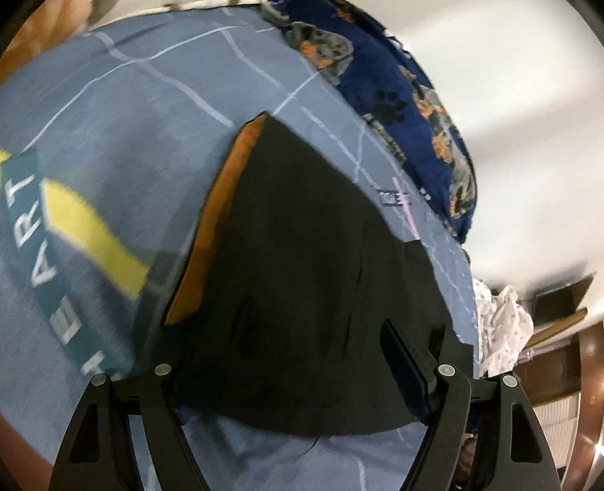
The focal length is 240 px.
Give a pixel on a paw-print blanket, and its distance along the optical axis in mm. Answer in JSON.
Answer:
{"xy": [402, 107], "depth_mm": 377}

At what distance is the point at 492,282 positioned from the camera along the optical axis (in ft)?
3.614

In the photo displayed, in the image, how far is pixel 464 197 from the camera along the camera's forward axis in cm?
53.3

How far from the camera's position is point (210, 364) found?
0.090 m

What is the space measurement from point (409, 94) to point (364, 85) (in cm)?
10.0

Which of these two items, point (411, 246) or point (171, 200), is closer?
point (171, 200)

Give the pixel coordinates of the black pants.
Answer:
[304,264]

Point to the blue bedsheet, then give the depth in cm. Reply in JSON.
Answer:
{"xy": [126, 126], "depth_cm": 10.2}

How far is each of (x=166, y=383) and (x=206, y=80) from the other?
21.3 centimetres

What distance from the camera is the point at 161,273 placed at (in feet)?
0.342

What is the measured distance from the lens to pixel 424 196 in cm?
52.7

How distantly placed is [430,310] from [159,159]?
35.4cm

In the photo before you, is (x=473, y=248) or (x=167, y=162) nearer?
(x=167, y=162)

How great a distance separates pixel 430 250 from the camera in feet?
1.401

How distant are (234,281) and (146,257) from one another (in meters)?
0.046

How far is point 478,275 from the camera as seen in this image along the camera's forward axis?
3.502 ft

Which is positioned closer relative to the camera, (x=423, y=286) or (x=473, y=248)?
(x=423, y=286)

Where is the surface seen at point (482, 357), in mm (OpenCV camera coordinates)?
(950, 579, 901)

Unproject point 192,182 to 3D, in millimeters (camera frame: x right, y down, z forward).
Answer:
(-65, -38, 130)

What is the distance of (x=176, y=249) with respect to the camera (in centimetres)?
11.4
